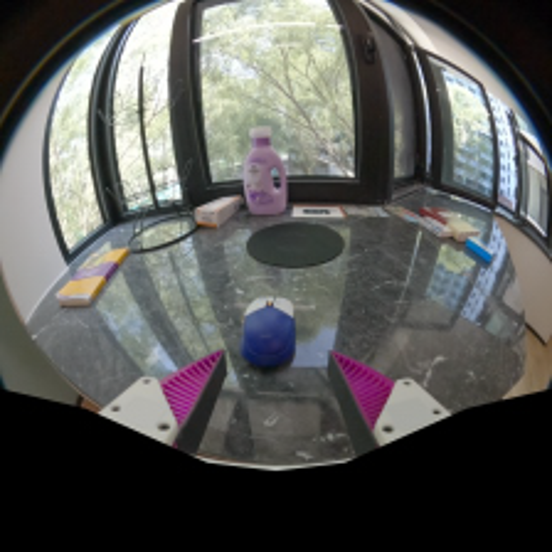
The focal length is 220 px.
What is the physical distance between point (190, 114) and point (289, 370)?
77.2cm

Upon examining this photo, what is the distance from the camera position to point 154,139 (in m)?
0.614

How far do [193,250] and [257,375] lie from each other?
0.366 meters

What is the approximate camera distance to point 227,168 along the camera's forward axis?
70.9 centimetres

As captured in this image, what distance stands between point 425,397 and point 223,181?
0.828 metres

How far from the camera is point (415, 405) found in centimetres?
7.0

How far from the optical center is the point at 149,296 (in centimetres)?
34.7

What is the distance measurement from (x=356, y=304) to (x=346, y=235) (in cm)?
24.1

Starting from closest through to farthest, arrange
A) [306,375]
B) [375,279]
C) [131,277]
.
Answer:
1. [306,375]
2. [375,279]
3. [131,277]

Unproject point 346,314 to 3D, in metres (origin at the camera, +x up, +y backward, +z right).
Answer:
(-0.054, -0.288, 0.098)

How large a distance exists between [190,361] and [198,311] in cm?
9.1

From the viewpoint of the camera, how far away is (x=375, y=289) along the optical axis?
0.325 meters

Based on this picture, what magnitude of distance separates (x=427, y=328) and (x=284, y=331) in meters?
0.206

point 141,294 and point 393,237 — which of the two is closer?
point 141,294

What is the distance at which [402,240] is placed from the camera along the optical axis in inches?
18.18

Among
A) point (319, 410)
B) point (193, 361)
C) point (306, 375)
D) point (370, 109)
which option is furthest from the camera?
point (370, 109)

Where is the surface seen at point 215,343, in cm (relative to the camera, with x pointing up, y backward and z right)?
(-8.8, -26.0, -7.8)

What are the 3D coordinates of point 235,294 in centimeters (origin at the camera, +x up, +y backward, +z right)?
(-3.1, -34.1, -6.6)

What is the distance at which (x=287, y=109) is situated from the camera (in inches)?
22.29

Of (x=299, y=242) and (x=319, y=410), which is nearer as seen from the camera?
(x=319, y=410)

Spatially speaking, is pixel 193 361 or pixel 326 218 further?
pixel 326 218

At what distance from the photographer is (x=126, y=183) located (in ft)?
2.417

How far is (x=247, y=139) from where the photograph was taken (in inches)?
25.20
